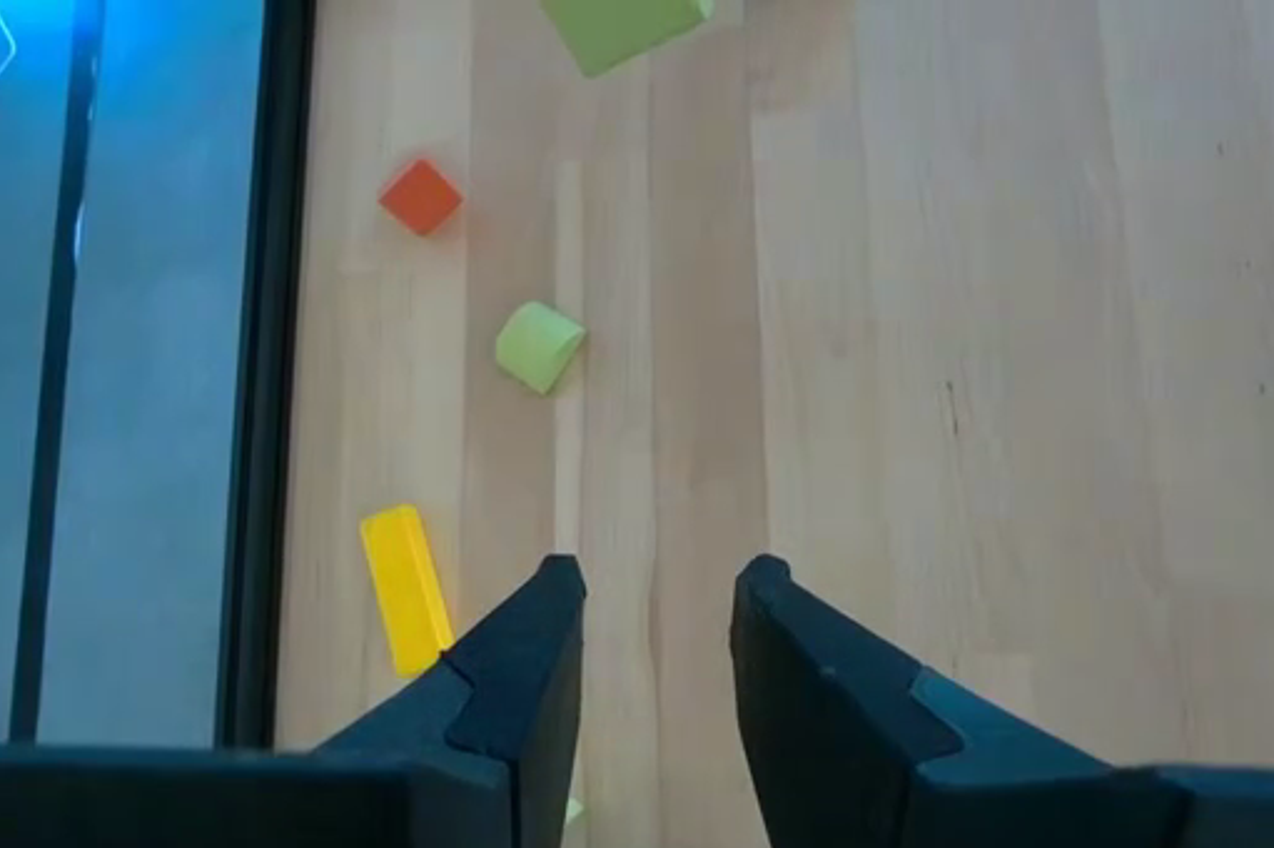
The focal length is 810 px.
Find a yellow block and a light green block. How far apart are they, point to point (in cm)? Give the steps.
Yellow block: at (390, 532), depth ≈ 37.9 cm
Light green block: at (539, 337), depth ≈ 37.0 cm
Gap across the image ≈ 11.4 cm
Depth gap = 37.9 - 37.0 = 0.9 cm
Distance = √(gap across the image² + depth gap²) = √(11.4² + 0.9²) = 11.4 cm
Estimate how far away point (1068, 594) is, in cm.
29.4
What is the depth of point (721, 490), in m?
0.344
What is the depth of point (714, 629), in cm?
33.4
